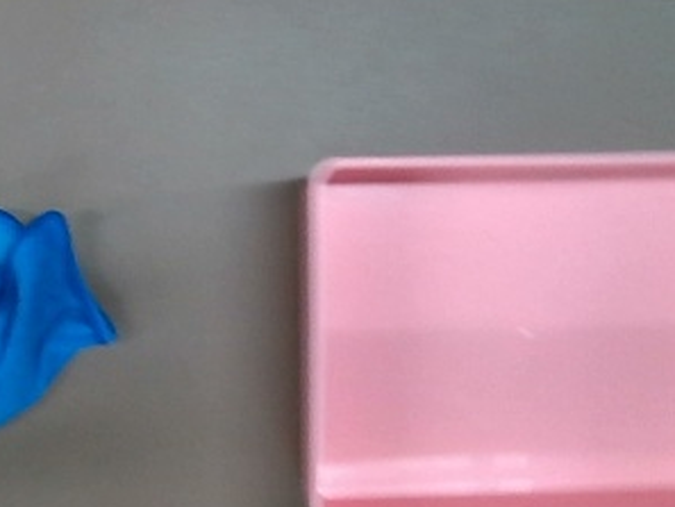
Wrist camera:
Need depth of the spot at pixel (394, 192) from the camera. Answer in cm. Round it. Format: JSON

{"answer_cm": 59}

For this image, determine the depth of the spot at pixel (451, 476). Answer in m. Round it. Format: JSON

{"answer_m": 0.62}

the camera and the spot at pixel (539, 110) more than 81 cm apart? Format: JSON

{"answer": false}

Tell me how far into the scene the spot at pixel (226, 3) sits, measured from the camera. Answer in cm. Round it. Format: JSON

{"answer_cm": 56}

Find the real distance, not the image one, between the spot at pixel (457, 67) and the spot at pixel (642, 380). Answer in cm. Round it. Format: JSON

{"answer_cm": 25}

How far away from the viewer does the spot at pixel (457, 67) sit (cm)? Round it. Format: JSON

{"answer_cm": 59}

